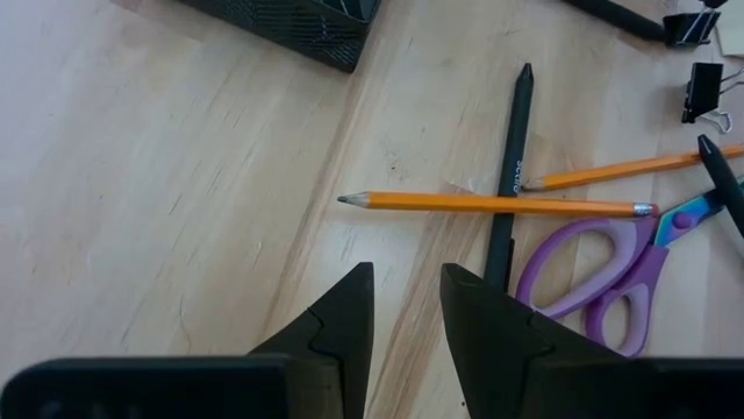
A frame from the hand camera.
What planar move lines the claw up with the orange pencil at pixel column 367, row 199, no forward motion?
Left by 1.3 centimetres, then up by 0.7 centimetres.
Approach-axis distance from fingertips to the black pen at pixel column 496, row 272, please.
Roughly 6.7 centimetres.
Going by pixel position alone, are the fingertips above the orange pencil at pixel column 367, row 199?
No.
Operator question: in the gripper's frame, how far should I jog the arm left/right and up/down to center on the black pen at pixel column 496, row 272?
Right by 4.9 centimetres, then down by 3.4 centimetres.
